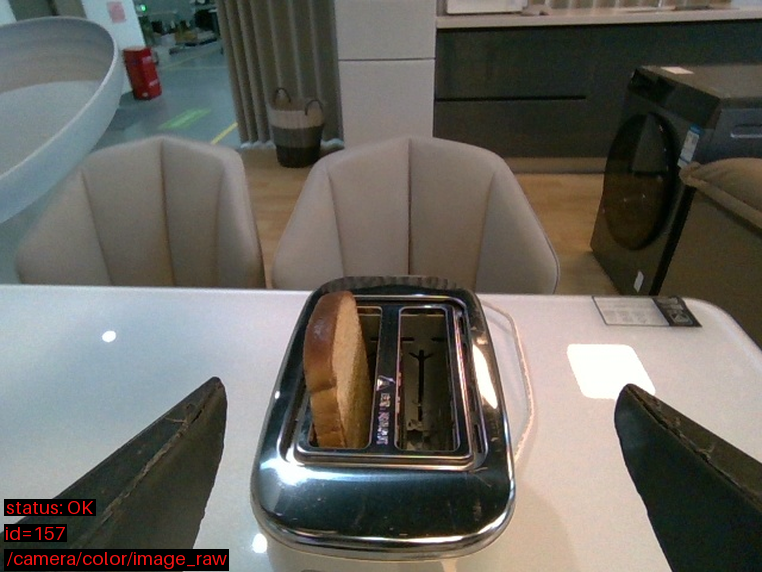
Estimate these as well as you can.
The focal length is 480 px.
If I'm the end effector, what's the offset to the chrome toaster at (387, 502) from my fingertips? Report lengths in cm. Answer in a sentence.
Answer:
The chrome toaster at (387, 502) is 0.5 cm left, 15.4 cm down and 8.6 cm forward.
